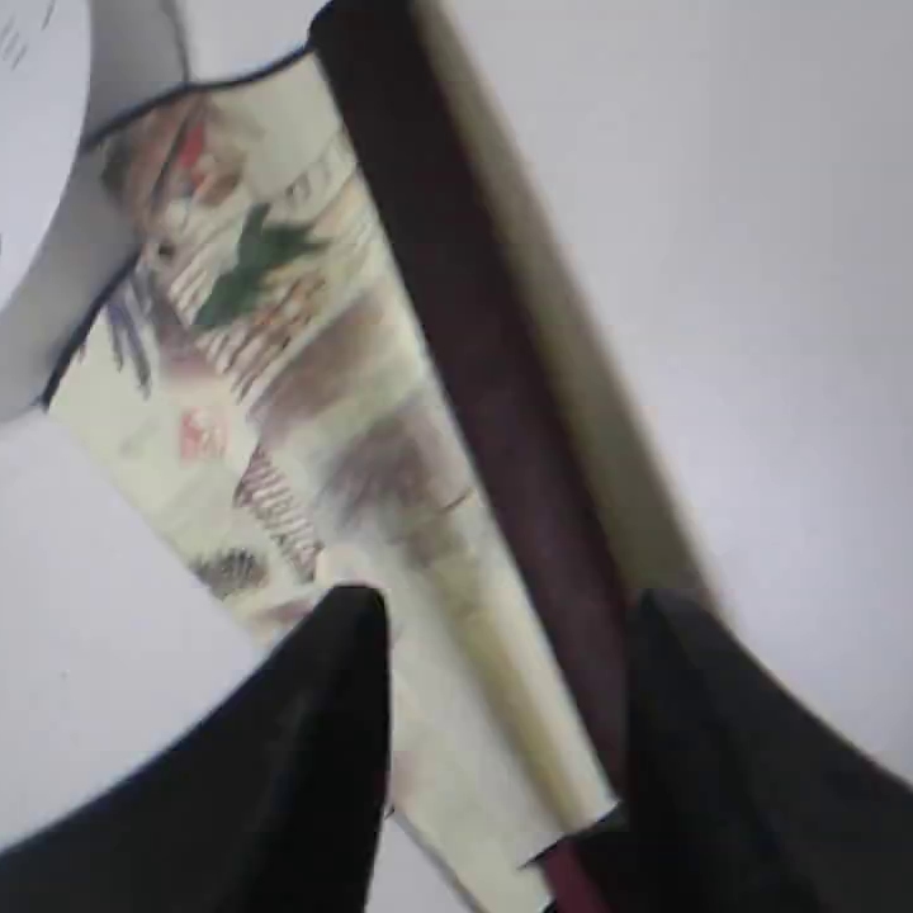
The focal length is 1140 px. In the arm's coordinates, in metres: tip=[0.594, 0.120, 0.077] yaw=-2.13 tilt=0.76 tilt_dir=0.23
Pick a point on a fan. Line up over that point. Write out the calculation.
Fan: at (294, 368)
Spot straight below the gripper: (775, 641)
Gap right in the picture ≈ -0.108 m
Gap up in the picture ≈ 0.055 m
Picture right, in the arm's axes = (cos(yaw), sin(yaw)) = (cos(-2.13), sin(-2.13)) = (-0.531, -0.848)
Picture up, in the arm's axes = (-sin(yaw), cos(yaw)) = (0.848, -0.531)
Move = gap right · picture right + gap up · picture up = -0.108 · (-0.531, -0.848) + 0.055 · (0.848, -0.531) = (0.104, 0.062) m
New position = tip + move = (0.594, 0.120) + (0.104, 0.062) = (0.698, 0.182) m
Distance to move = √(0.104² + 0.062²) = 0.121 m
Lined up before the move (within 0.02 m)? 0.121 ≥ 0.02, so no
